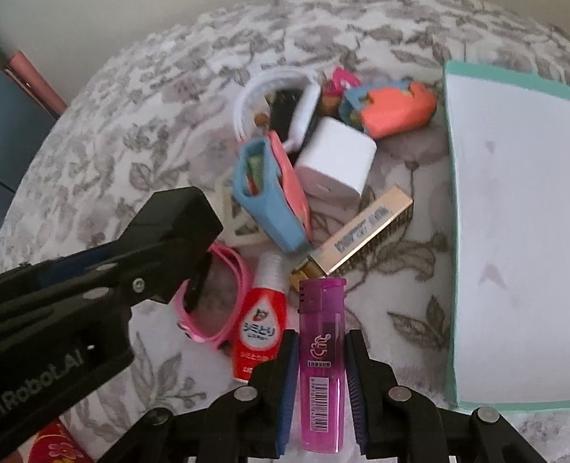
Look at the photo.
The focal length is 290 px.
The photo places the spot at 233,319 at a depth of 16 cm.
Out of the spot at 221,237 and the spot at 219,163, the one further from the camera is the spot at 219,163.
For the spot at 261,121 versus the spot at 336,327, closer to the camera is the spot at 336,327.
The photo places the spot at 511,90 at a depth of 16 cm.
The real-world distance between the spot at 261,121 and the spot at 233,319 is approximately 15 cm.
The z-distance from the camera to the spot at 474,151 is 17 cm.
The straight-line distance between the spot at 474,151 and the spot at 511,90 is 8 cm.
